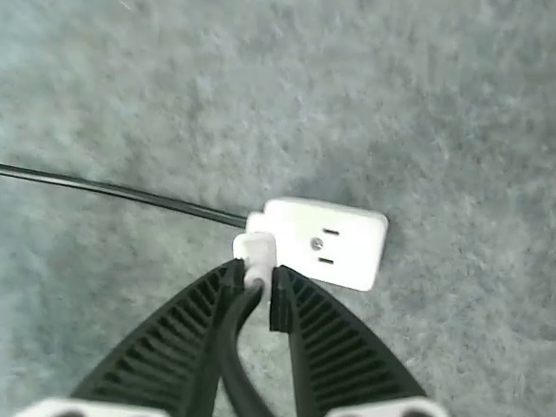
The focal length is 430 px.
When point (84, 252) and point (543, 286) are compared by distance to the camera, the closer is point (543, 286).
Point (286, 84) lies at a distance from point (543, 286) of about 0.14 m.
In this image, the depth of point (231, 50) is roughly 0.19 m.
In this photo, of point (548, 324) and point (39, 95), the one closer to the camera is point (548, 324).
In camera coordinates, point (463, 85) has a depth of 0.18 m.
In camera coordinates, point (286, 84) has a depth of 0.19 m.
